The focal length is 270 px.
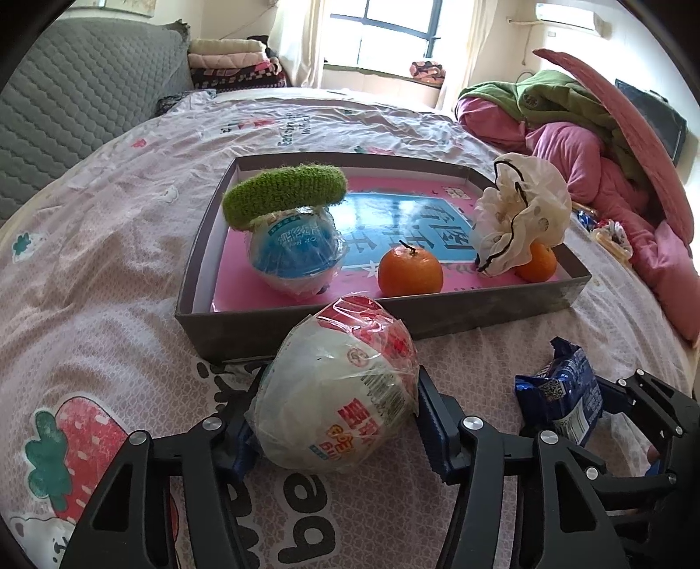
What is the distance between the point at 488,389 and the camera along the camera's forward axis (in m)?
0.123

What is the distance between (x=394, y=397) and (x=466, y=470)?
0.109ft

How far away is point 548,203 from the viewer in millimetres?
135

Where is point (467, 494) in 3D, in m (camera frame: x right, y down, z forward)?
(0.030, 0.048, 0.049)

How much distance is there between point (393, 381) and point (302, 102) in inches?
33.08

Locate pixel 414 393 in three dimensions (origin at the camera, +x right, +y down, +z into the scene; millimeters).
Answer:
(25, 34, 91)

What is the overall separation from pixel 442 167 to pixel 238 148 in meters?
0.288

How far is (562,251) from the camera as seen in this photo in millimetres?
196

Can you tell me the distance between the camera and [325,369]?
7.4 centimetres

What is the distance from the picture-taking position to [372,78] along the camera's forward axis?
2.049 m

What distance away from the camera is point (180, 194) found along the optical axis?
0.729 feet

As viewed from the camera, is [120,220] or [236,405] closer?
[236,405]

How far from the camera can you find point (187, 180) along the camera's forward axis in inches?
9.49

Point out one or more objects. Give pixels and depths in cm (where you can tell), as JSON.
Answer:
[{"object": "green ring", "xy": [285, 195]}, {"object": "box", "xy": [438, 322], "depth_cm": 13.8}, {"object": "cream scrunchie", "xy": [521, 215], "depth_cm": 14.0}, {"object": "blue-wrapped ball", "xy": [298, 252], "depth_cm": 11.9}, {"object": "bed", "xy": [110, 272]}, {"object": "red-and-white wrapped ball", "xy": [341, 394], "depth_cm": 7.2}]

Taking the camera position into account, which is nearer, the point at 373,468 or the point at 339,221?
the point at 373,468

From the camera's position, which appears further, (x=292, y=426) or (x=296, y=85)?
(x=296, y=85)

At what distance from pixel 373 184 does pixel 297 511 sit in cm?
29.4

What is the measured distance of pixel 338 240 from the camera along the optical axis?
133 millimetres
